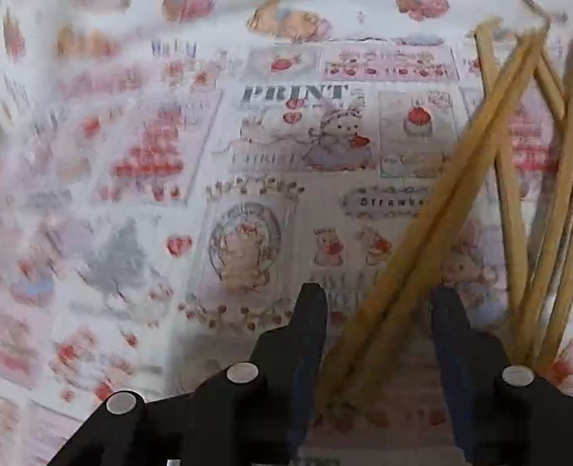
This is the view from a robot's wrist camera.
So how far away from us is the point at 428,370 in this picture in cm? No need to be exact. Roughly 12cm from the viewpoint.
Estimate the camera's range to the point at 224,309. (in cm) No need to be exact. About 14cm.
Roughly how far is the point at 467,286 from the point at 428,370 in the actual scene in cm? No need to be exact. Roughly 3cm in a straight line.
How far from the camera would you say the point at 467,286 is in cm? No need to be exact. Its depth is about 13cm.
